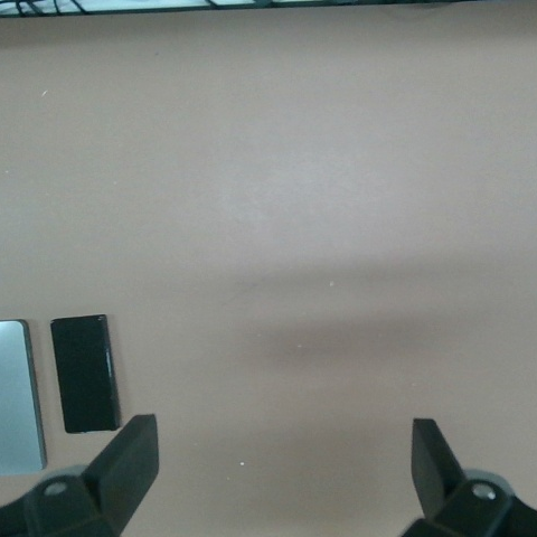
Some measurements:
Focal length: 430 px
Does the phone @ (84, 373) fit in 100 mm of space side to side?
Yes.

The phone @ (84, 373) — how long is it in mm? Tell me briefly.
157 mm end to end.

